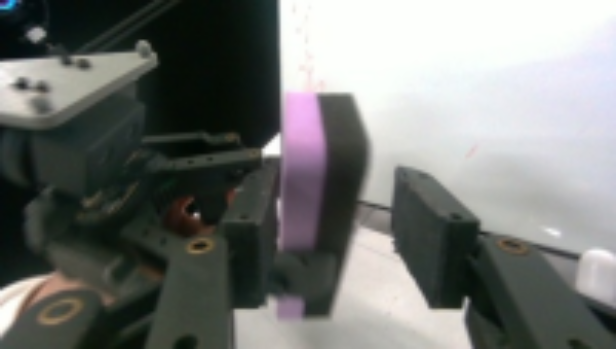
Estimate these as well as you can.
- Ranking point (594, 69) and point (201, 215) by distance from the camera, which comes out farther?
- Point (201, 215), I'd say.
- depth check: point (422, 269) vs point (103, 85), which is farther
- I think point (103, 85).
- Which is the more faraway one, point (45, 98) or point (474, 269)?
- Point (45, 98) is further away.
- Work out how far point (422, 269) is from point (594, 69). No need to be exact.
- Around 12 cm.
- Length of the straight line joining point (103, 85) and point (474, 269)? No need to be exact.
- roughly 14 cm
